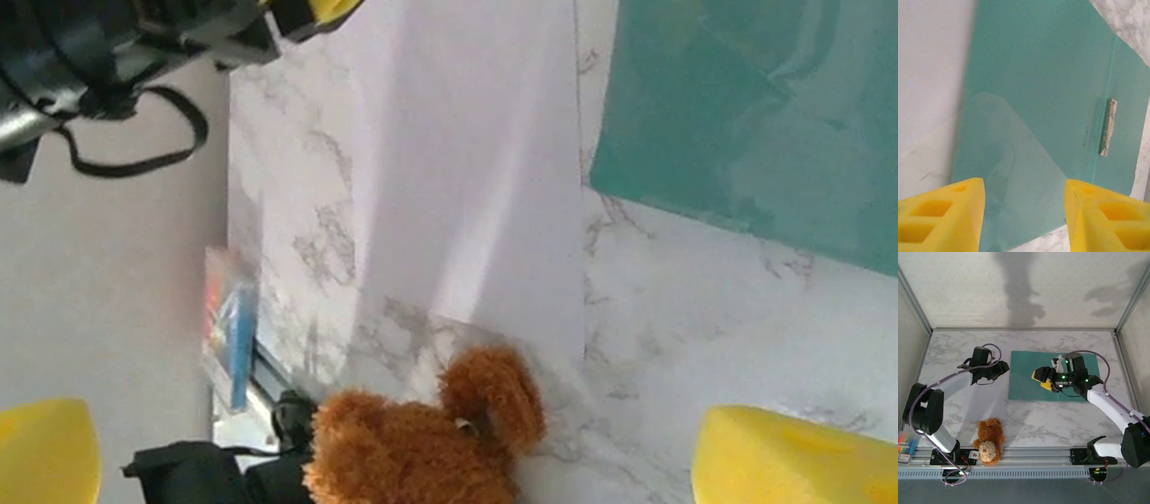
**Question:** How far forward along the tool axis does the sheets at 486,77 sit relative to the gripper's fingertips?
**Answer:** 28.6 centimetres

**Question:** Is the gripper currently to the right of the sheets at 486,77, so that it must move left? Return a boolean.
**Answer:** False

